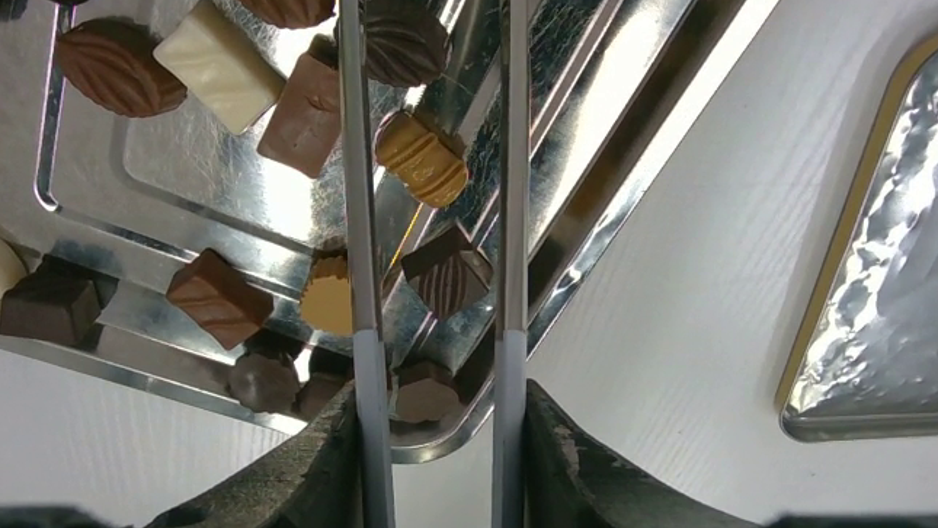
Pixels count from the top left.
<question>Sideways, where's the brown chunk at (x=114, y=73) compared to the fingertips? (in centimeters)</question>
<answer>9.8 centimetres left</answer>
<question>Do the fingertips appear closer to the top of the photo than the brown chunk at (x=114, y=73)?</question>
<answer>no</answer>
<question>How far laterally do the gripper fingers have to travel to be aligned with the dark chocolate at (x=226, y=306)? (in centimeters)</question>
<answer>8.2 centimetres left</answer>
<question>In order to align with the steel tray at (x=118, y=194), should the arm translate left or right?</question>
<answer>left</answer>
